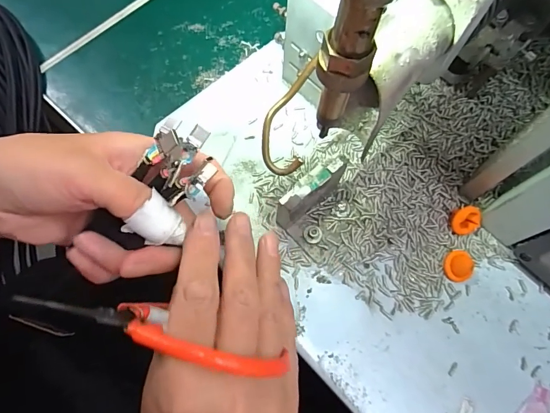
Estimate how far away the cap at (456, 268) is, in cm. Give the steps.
Edge pixels: (458, 249), (458, 282)
True size ≈ 2.1 cm
Size in pixels = 282 − 249 = 33 px
Focal length ≈ 380 px
Depth = focal length × true size / size in pixels = 380 × 2.1 / 33 = 24.2 cm
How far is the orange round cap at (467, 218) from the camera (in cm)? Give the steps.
Edge pixels: (449, 220), (481, 220)
True size ≈ 2.1 cm
Size in pixels = 481 − 449 = 32 px
Depth = focal length × true size / size in pixels = 380 × 2.1 / 32 = 24.9 cm
